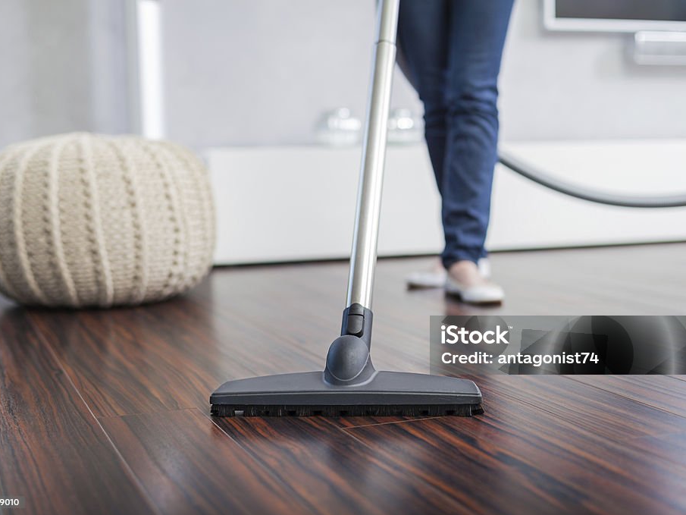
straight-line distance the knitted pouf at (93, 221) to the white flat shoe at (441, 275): 79 centimetres.
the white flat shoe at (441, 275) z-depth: 274 centimetres.
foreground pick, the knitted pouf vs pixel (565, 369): Pixel (565, 369).
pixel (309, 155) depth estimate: 327 centimetres.
